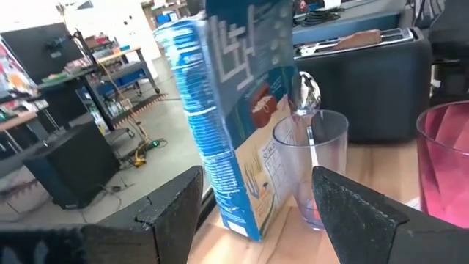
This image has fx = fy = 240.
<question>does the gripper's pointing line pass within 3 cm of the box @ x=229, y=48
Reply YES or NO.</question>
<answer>NO</answer>
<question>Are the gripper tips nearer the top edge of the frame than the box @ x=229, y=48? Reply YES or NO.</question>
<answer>NO</answer>
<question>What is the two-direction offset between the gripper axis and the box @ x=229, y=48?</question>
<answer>Left 1.8 cm / up 5.5 cm</answer>
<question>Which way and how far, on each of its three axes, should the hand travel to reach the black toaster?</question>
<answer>Right 20.8 cm / up 1.2 cm / forward 29.5 cm</answer>
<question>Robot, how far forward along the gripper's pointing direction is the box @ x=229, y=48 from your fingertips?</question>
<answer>15.0 cm</answer>
